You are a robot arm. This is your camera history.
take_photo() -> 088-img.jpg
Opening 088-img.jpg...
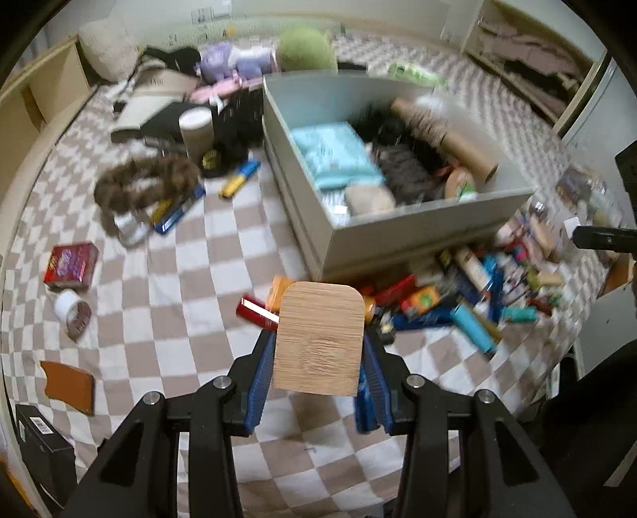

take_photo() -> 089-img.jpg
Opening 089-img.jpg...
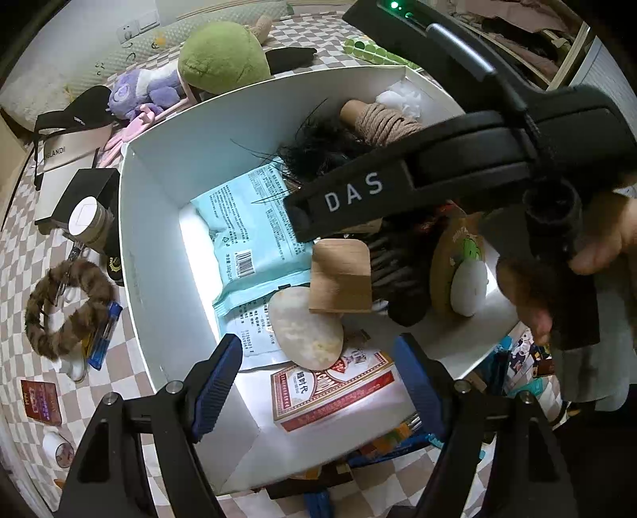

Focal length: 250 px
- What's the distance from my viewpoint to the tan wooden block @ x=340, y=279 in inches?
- 6.8 inches.
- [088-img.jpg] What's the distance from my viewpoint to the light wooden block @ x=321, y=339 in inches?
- 4.6 inches.
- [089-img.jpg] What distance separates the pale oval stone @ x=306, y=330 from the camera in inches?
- 6.6 inches.
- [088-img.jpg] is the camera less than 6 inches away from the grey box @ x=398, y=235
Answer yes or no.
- No.
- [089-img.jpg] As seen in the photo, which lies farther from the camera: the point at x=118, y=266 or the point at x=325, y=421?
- The point at x=118, y=266.
